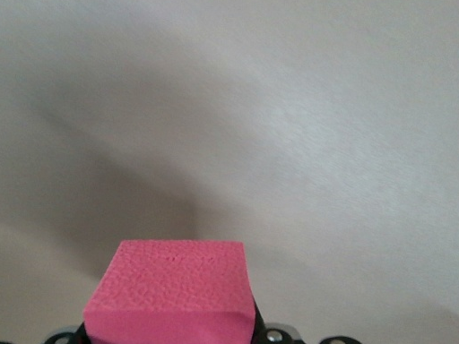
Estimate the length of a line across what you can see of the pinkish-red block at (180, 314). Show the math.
Physical size ≈ 5.4 cm
Edges: (83, 314), (254, 314)
Size in the image = 254 - 83 = 171 px
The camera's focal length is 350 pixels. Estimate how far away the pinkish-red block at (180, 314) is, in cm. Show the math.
Distance = focal length * physical size / size in the image = 350 * 5.4 / 171 = 11.1 cm
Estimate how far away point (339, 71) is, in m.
0.197
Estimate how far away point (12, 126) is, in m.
0.210
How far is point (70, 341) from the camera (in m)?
0.112
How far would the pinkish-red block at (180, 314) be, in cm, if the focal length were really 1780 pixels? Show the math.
Distance = focal length * physical size / size in the image = 1780 * 5.4 / 171 = 56.2 cm
